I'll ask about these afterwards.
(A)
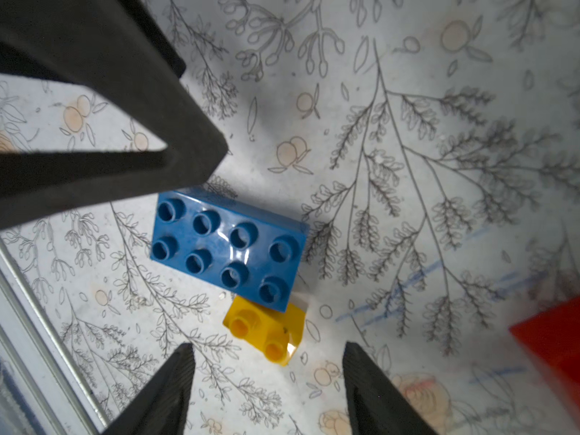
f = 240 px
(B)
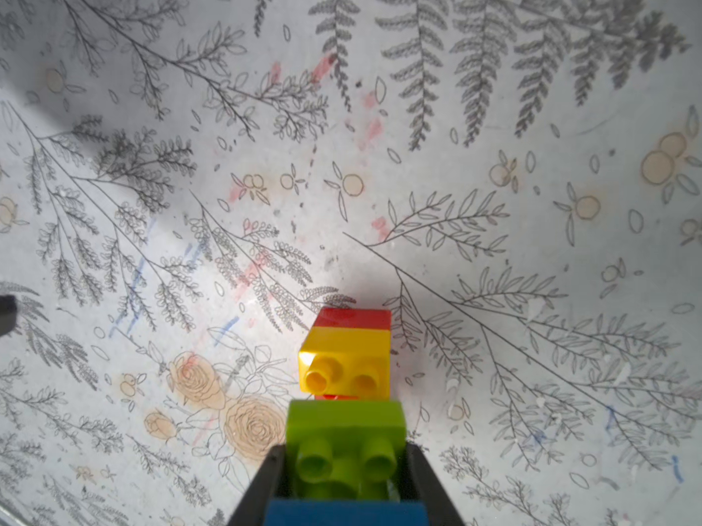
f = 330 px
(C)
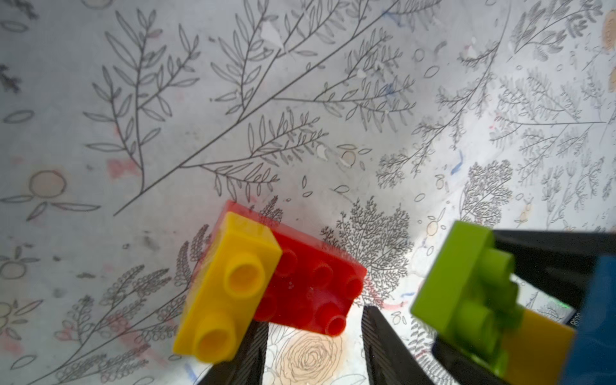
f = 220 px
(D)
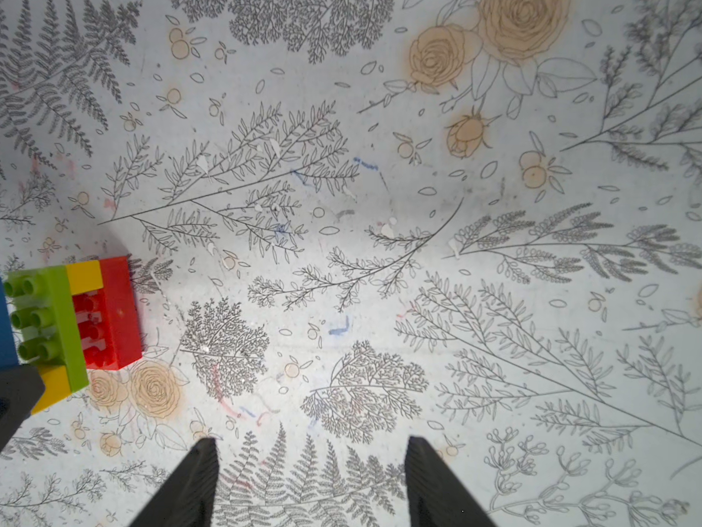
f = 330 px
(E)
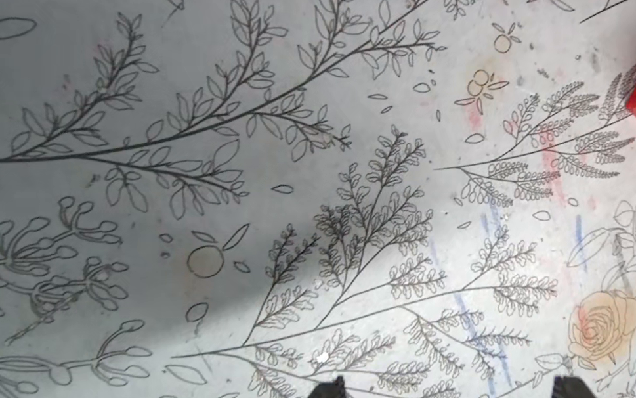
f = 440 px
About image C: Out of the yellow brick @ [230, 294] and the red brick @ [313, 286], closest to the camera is the yellow brick.
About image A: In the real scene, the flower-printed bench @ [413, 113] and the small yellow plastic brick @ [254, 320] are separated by 98mm, point to point.
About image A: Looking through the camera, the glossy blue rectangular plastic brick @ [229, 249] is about 97mm away.
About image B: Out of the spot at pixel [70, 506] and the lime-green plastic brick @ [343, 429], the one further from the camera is the spot at pixel [70, 506].
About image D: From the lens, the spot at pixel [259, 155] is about 187mm away.
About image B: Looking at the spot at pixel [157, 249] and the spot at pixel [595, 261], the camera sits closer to the spot at pixel [595, 261].
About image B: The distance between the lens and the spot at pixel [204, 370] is 167mm.
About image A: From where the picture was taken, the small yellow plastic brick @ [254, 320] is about 100mm away.
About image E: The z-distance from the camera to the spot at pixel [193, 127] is 133mm.
